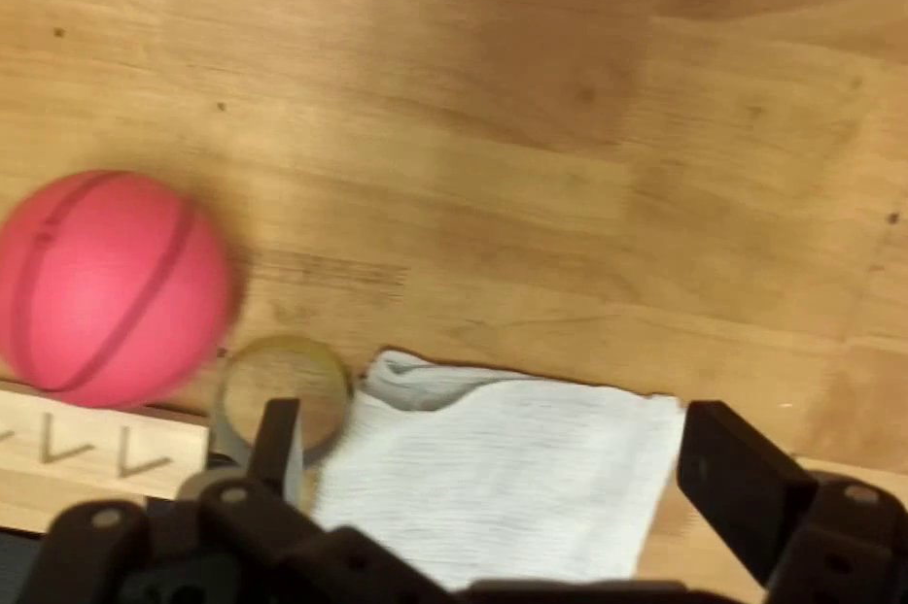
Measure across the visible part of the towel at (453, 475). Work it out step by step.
Physical size ≈ 21.3 cm
Endpoints: (327, 454), (655, 509)
Apparent size = √((655 - 327)² + (509 - 454)²) = 333 px
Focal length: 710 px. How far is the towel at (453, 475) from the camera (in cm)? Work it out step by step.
Depth = focal length · physical size / apparent size = 710 · 21.3 / 333 = 45.4 cm
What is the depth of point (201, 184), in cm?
40.1
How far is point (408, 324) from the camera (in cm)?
42.7
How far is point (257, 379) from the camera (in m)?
0.44
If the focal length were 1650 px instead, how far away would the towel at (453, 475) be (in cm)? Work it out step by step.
Depth = focal length · physical size / apparent size = 1650 · 21.3 / 333 = 105.5 cm
